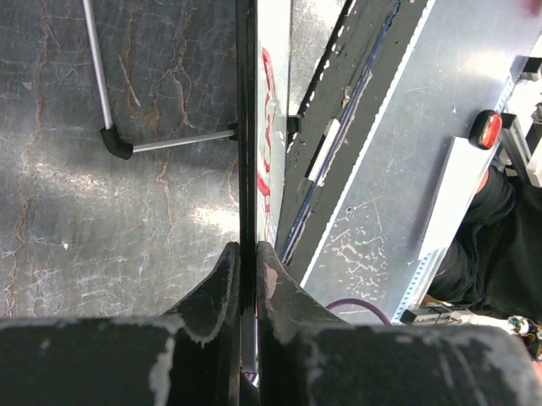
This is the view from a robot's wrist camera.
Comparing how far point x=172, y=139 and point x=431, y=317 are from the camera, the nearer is point x=172, y=139.
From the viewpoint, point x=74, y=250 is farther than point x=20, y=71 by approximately 6 cm.
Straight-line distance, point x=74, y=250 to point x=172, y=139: 11 cm.
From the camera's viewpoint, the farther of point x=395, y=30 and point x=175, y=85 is point x=395, y=30.
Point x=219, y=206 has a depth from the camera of 33 cm.
